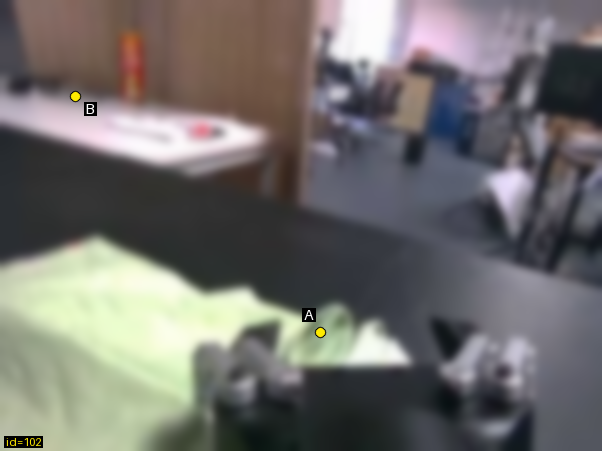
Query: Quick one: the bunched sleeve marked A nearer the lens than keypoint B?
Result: Yes.
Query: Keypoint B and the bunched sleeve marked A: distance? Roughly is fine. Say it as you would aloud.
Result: One hundred thirty-three centimetres.
